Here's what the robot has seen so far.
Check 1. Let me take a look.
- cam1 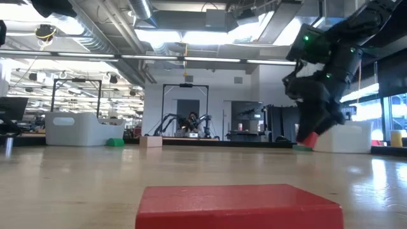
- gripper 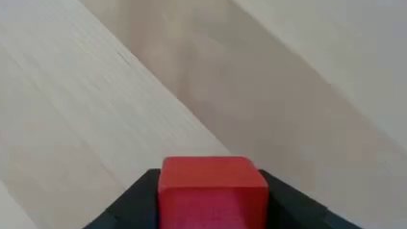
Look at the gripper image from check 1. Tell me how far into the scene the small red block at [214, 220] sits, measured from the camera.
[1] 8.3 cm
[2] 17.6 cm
1
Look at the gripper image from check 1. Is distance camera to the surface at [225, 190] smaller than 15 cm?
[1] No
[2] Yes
2
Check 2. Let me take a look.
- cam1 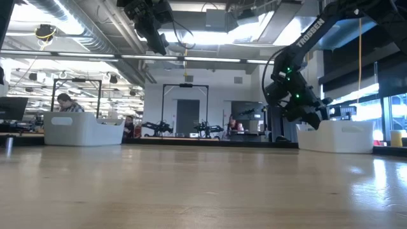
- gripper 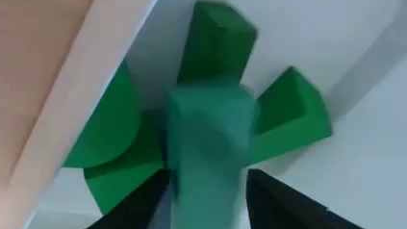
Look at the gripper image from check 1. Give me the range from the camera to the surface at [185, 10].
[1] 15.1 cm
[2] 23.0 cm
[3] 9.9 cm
1
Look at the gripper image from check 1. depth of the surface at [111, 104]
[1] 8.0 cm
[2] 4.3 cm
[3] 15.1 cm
3
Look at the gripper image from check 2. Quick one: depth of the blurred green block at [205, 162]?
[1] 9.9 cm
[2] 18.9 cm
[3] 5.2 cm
1
